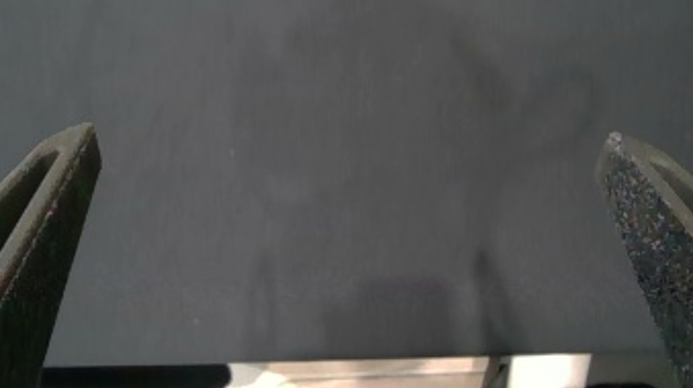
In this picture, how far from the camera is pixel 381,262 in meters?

0.320

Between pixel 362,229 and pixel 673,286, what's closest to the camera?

pixel 673,286

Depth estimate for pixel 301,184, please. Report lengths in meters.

0.326

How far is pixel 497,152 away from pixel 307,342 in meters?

0.128

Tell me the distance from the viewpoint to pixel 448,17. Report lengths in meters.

0.327

